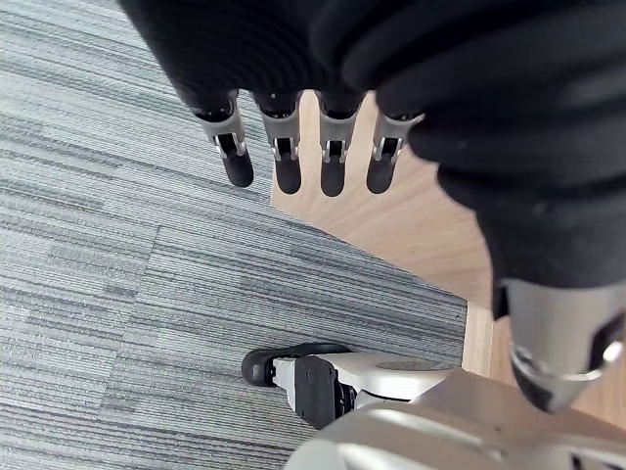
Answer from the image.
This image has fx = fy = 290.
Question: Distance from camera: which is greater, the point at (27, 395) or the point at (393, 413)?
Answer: the point at (27, 395)

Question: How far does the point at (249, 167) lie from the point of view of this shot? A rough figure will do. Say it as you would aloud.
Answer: fifteen centimetres

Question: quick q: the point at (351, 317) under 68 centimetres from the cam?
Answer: yes

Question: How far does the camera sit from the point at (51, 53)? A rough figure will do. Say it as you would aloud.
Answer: fifty-two centimetres

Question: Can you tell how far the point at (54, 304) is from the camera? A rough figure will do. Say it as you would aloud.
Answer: forty-six centimetres

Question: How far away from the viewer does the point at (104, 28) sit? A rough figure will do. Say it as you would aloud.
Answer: fifty-four centimetres

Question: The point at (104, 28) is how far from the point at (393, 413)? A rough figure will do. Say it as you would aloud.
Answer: seventy-seven centimetres

